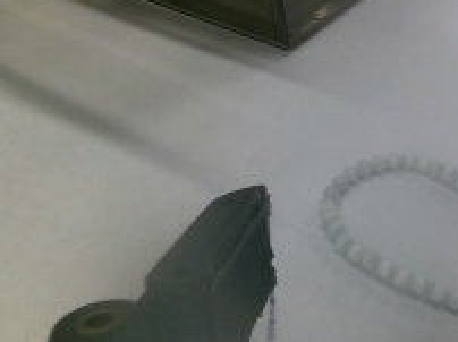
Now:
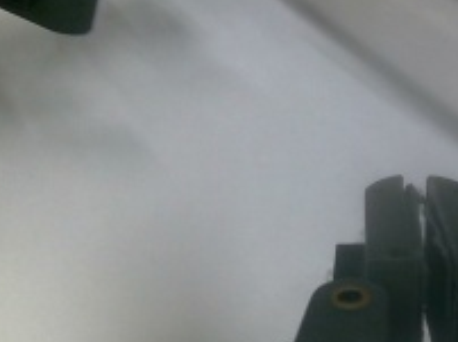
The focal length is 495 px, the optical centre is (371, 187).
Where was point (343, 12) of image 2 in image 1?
out of view
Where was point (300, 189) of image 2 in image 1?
out of view
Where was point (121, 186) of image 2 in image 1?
out of view
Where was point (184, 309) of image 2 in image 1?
out of view
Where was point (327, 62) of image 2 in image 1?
out of view
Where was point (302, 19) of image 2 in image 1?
out of view
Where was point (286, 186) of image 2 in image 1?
out of view
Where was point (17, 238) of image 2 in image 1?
out of view
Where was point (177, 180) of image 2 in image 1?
out of view
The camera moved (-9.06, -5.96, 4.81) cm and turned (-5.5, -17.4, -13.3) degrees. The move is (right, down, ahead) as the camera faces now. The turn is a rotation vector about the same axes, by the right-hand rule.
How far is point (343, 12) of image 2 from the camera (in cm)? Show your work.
In image 1: out of view, so can't triangulate
Depth ~ 25.5 cm
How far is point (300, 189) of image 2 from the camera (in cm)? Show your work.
In image 1: out of view, so can't triangulate
Depth ~ 18.4 cm
